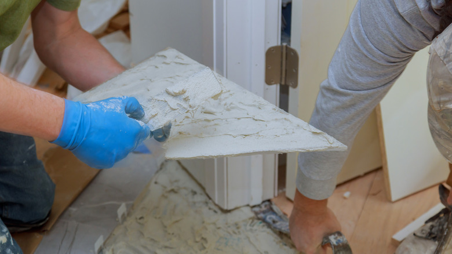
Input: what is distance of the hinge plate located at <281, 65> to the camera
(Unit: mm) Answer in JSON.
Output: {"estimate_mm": 1448}
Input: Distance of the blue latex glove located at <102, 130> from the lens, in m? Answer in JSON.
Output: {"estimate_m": 1.09}
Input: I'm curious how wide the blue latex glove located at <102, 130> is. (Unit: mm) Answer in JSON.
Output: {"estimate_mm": 116}
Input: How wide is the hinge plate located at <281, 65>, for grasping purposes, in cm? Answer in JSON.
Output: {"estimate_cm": 8}
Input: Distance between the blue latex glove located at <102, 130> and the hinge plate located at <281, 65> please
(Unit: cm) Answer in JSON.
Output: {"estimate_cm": 52}
